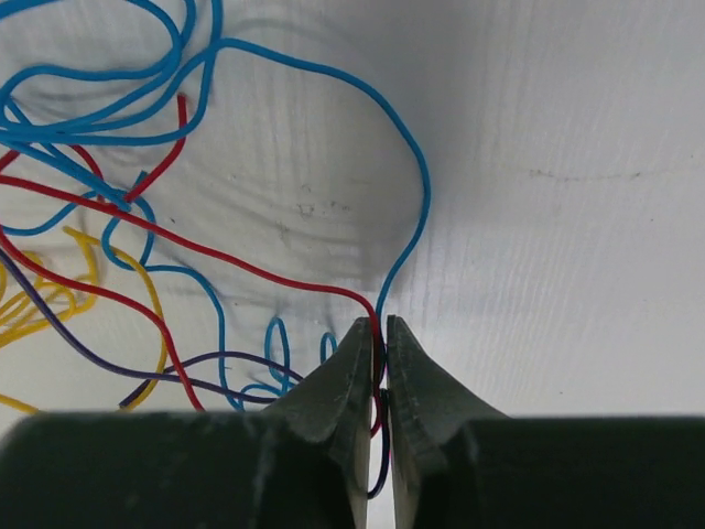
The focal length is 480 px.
[INFO] lens-to-pixel (288, 137) distance: 12 cm
[INFO] pixel (331, 281) distance to camera: 16 cm
[INFO] depth at pixel (595, 366): 18 cm
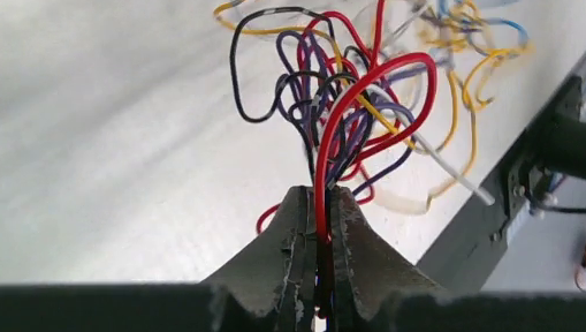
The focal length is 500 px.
[INFO] lens-to-pixel (438, 276) distance: 45 cm
[INFO] pixel (131, 82) distance to camera: 21 cm
[INFO] depth at pixel (443, 42): 36 cm
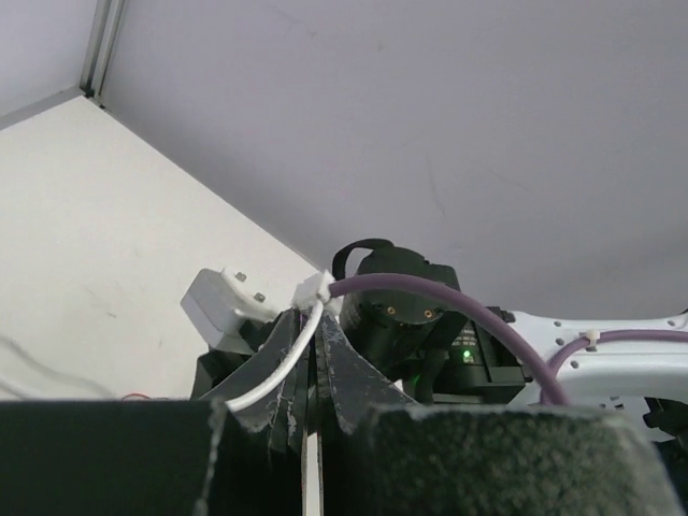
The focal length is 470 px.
[INFO] lens-to-pixel (498, 142) distance: 65 cm
[INFO] pixel (582, 337) distance to camera: 32 cm
[INFO] depth at pixel (280, 274): 73 cm
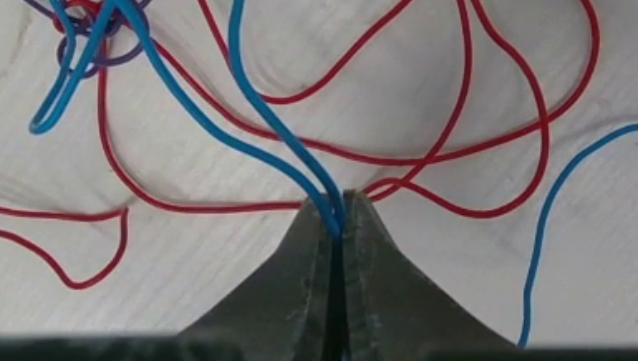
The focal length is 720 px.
[INFO] lens-to-pixel (9, 305) distance: 24 cm
[INFO] pixel (65, 80) distance to camera: 21 cm
[INFO] depth at pixel (176, 116): 21 cm
